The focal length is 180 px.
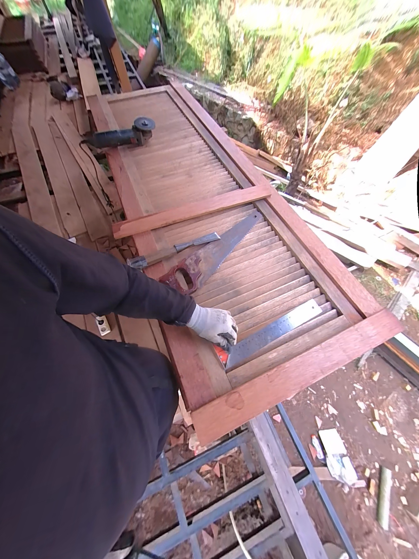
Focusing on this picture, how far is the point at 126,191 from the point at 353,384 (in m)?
2.299

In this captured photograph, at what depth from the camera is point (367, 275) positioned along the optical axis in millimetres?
2040

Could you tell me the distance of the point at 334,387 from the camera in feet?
5.335

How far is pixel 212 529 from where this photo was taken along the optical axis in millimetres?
1293

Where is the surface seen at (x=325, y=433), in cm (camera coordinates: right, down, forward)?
(96.2, 127.7, 148.1)

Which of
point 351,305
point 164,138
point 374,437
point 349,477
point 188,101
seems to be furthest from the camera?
point 374,437

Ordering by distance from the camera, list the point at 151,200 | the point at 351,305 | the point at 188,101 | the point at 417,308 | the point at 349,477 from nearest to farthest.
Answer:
the point at 351,305, the point at 151,200, the point at 188,101, the point at 349,477, the point at 417,308

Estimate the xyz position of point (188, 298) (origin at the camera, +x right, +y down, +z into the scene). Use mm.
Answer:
(-51, 47, 428)

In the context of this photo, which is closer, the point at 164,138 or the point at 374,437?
the point at 164,138

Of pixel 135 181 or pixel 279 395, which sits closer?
pixel 279 395

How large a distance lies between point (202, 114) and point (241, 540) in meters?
2.631

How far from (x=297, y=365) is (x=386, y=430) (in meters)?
1.912

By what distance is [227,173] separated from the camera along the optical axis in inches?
31.58

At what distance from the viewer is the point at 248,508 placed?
1325 mm

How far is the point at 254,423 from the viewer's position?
1.049 m

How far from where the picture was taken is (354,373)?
1.671m

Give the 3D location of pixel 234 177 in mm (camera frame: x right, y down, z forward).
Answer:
(111, -452, 794)

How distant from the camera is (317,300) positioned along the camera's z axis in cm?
55.1

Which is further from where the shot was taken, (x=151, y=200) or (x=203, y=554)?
(x=203, y=554)

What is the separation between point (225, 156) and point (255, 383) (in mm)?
906

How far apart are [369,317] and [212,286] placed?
1.464ft

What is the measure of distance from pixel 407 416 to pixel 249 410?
209.0 cm

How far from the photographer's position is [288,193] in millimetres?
2471
